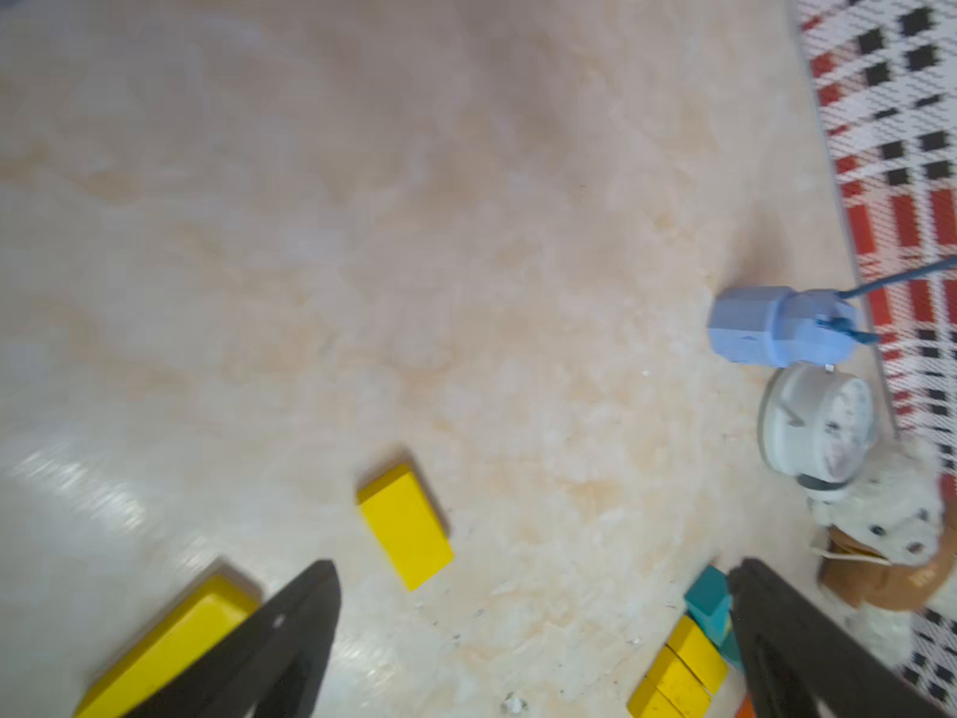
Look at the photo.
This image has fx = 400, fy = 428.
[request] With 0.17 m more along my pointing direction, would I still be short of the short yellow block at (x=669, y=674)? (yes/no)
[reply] no
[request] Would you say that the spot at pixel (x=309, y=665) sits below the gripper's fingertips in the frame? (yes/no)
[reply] yes
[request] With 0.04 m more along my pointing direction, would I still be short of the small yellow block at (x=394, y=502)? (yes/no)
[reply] yes
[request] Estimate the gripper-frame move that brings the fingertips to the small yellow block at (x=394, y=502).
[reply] 7.5 cm left, 7.6 cm down, 9.8 cm forward
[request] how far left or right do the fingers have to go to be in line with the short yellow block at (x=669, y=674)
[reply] 12.0 cm right
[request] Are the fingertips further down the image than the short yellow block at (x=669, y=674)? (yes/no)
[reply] no
